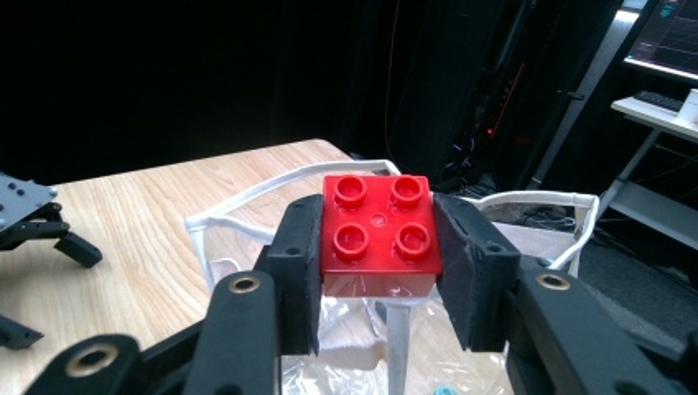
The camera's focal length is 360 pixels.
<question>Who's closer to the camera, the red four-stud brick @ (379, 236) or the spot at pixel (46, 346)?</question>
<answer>It looks like the red four-stud brick @ (379, 236) is nearer.</answer>
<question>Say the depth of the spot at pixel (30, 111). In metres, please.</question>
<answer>About 1.019 metres from the camera.</answer>
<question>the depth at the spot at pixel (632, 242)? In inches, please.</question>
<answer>Close to 71.6 inches.</answer>
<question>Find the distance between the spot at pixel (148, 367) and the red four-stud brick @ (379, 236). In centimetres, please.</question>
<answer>It's about 6.1 centimetres.</answer>
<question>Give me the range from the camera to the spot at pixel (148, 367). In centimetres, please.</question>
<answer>Around 5.9 centimetres.</answer>
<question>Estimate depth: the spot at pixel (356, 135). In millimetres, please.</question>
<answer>1815 millimetres, roughly.</answer>
